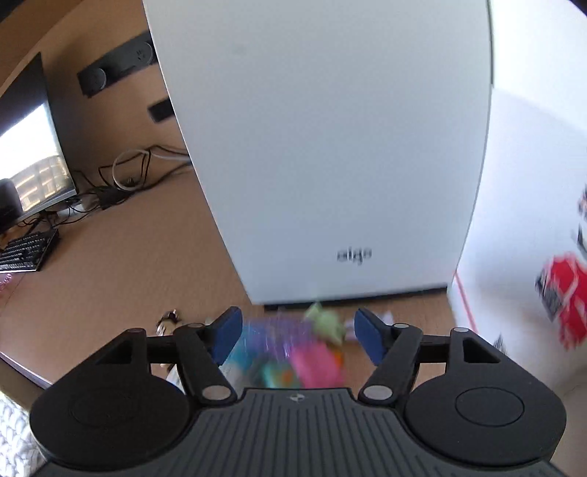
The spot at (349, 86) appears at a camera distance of 4.5 inches.
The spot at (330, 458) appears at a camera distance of 1.6 inches.
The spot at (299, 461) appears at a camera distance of 1.6 inches.
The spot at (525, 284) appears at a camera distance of 4.9 inches.
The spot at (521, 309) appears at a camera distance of 5.1 inches.
